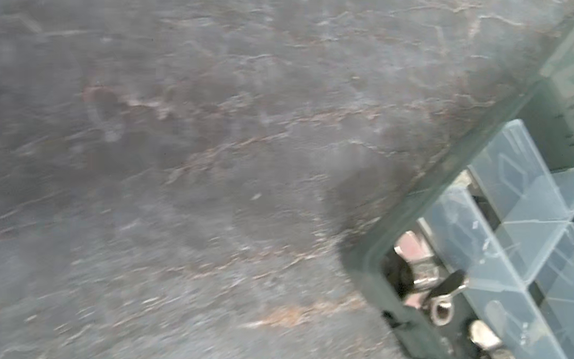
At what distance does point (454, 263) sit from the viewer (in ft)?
0.725

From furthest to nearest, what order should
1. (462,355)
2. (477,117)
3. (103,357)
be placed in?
1. (477,117)
2. (462,355)
3. (103,357)

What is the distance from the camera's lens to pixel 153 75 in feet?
0.669

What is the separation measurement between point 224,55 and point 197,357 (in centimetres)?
15.3

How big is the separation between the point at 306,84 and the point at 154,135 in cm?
9.2

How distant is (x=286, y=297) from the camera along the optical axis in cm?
20.5

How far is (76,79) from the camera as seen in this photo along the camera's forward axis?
0.194 meters

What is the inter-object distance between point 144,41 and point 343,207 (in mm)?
139

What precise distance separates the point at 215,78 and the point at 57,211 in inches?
3.81

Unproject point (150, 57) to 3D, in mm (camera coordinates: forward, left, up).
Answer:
(205, 69, 59)

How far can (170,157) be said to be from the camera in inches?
7.86

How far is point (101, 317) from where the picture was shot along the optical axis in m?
0.181

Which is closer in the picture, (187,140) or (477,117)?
(187,140)

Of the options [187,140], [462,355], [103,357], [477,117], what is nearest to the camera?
[103,357]

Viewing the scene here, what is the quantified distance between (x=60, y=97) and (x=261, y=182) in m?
0.101

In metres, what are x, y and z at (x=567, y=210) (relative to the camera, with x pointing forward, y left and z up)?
(0.200, -0.179, -0.018)

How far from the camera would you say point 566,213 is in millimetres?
201

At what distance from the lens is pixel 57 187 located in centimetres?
18.5

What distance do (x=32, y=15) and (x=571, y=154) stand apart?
0.342 meters

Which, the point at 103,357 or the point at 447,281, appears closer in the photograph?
the point at 103,357

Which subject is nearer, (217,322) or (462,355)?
(217,322)

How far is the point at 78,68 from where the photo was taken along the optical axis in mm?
195

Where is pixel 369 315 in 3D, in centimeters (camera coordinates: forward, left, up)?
(21.7, -5.3, -8.0)
